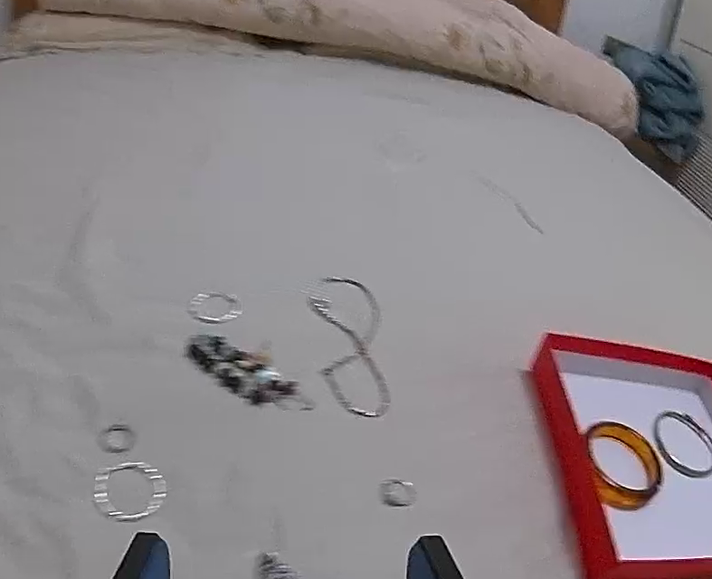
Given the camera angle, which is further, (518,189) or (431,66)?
(431,66)

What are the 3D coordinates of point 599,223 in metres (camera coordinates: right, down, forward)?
(0.340, -0.103, 0.731)

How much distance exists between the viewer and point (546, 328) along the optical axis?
483 mm

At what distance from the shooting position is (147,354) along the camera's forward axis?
1.207 ft

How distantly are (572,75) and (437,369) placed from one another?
3.928ft

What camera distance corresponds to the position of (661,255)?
0.70 metres

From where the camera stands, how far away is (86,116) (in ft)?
2.57

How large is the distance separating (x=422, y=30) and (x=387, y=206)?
32.62 inches

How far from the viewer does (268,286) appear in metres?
0.46

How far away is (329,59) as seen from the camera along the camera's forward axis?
4.194ft

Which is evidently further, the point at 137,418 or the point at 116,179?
the point at 116,179

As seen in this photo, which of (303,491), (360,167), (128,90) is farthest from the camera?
(128,90)

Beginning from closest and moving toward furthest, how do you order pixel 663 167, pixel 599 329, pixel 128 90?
1. pixel 599 329
2. pixel 128 90
3. pixel 663 167

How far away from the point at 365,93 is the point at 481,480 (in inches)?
34.27

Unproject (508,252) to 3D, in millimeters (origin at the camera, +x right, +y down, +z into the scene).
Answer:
(163, -43, 586)

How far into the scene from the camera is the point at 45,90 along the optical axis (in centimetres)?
91.1

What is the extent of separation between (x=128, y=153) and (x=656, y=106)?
160.1cm

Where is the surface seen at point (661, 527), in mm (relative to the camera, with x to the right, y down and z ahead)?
(217, 150, 319)

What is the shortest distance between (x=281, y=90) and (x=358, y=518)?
0.86m

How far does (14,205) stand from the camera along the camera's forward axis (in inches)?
20.67

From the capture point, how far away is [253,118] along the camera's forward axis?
0.82 metres

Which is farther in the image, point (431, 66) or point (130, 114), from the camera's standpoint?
point (431, 66)

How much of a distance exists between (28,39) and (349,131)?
3.132 feet
